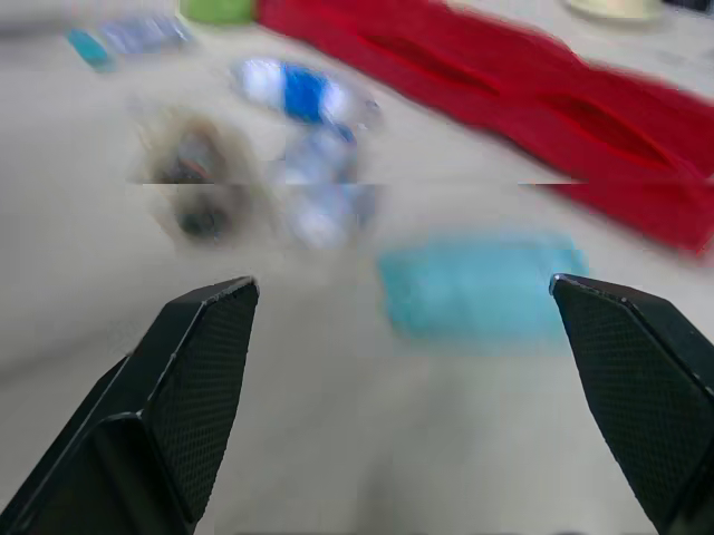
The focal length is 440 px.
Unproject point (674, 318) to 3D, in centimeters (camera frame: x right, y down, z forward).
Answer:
(5.2, 0.8, 7.1)

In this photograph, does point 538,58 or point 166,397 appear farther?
point 538,58

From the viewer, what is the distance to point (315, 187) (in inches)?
9.67

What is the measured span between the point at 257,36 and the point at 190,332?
44.0 centimetres

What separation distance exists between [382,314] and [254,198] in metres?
0.104

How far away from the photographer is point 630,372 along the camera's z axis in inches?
2.84

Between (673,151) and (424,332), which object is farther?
(673,151)

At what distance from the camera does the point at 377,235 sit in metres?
0.231

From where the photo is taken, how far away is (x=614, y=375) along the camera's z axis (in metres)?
0.077

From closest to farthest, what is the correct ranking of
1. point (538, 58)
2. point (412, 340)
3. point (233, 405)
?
point (233, 405), point (412, 340), point (538, 58)

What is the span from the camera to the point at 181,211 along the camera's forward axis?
23.3cm

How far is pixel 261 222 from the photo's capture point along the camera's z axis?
0.762 feet

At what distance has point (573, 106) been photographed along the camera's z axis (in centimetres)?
32.7

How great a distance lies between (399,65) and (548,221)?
0.205 m

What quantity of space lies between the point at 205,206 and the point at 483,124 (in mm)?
209

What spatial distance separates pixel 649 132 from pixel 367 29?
0.257 m

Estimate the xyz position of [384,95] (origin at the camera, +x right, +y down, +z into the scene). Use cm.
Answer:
(2.1, -14.2, 35.5)

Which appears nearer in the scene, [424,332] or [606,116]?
[424,332]

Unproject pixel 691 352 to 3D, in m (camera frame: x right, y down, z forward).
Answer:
(0.049, 0.012, 0.063)

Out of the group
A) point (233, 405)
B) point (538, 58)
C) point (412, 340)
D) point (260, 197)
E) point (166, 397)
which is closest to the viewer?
point (166, 397)

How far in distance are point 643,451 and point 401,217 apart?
7.30 inches

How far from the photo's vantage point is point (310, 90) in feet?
0.984

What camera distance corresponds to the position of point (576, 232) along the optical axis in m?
0.247
